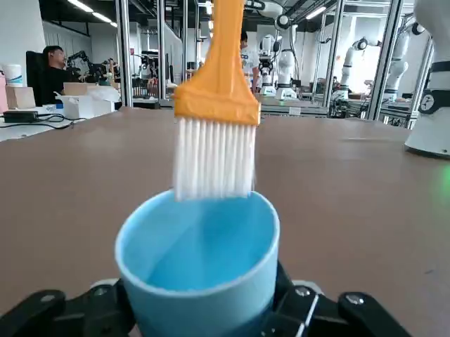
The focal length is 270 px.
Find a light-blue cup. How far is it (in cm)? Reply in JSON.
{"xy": [195, 260], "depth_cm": 15.0}
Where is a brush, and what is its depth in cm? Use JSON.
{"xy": [218, 109], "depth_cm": 11.3}
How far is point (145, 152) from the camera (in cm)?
55.5
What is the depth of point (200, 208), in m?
0.14
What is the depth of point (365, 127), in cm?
105.5
